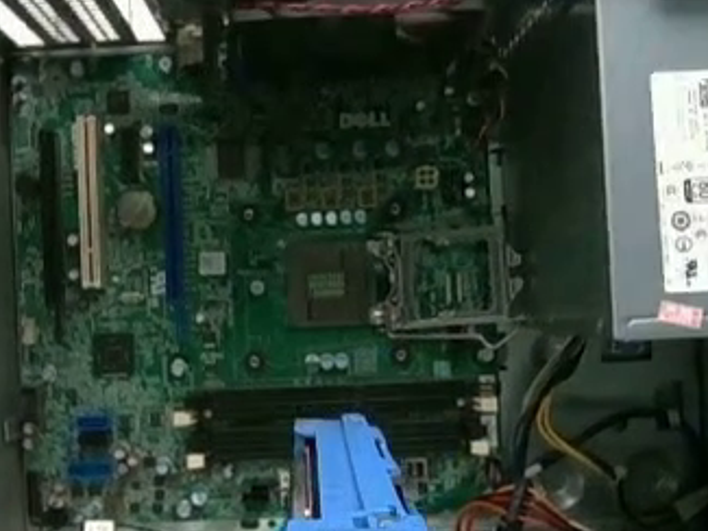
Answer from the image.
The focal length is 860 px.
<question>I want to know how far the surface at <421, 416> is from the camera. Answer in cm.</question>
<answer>43.7 centimeters from the camera.</answer>
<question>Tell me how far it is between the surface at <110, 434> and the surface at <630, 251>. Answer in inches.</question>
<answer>approx 10.4 inches</answer>
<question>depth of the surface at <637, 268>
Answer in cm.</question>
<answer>The surface at <637, 268> sits about 30.6 centimeters away.</answer>
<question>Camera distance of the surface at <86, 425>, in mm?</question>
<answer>Approximately 421 millimeters.</answer>
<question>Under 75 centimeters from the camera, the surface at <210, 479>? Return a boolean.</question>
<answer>True</answer>
